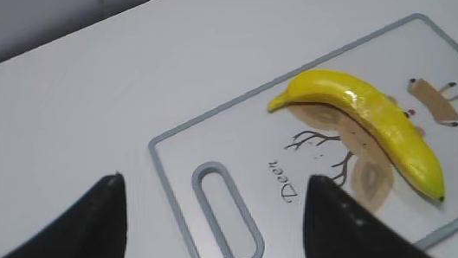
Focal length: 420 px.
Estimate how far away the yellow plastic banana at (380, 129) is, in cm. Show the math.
True span ~ 15.8 cm
Edges: (291, 82), (438, 161)
Span in the image = sqrt((438 - 291)**2 + (161 - 82)**2) = 167 px
Depth = focal length * true span / span in the image = 420 * 15.8 / 167 = 39.7 cm
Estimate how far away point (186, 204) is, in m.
0.44
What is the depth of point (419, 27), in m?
0.50
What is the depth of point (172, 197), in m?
0.45
